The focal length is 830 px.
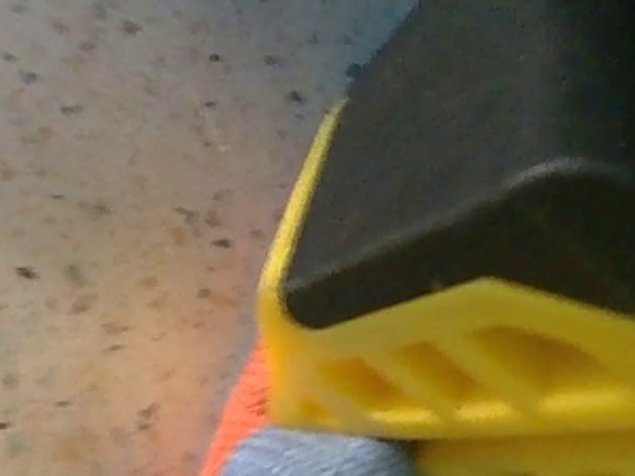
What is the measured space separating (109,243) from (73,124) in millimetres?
18

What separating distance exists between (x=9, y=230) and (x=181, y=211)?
0.089 ft

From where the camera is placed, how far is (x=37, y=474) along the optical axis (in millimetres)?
102

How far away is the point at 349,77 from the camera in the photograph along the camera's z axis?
15.5 cm

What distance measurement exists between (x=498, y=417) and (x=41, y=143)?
7.5cm

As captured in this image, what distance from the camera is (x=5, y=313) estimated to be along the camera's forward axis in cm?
10.5

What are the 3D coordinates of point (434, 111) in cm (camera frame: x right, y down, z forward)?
(0.9, -1.0, 6.7)

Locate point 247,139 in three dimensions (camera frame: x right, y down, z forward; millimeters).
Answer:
(-12, -16, 137)

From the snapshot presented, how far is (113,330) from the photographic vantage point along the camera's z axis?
11.4 centimetres

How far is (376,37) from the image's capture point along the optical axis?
0.16 metres

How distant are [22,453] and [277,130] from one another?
0.07 meters

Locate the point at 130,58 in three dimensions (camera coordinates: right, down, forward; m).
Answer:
(-0.029, -0.027, 0.127)

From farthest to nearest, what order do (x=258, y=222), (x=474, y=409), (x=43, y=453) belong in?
(x=258, y=222) → (x=43, y=453) → (x=474, y=409)

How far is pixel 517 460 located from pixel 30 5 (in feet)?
0.30

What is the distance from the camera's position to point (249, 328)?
12.8cm

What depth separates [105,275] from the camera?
0.12 meters

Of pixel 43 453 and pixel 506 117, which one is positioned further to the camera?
pixel 43 453

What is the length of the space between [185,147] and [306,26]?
37mm

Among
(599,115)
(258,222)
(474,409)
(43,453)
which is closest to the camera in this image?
(599,115)

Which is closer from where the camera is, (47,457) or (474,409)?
(474,409)

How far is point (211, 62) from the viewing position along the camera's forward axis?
13.7 centimetres

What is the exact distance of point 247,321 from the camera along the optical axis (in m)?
0.13
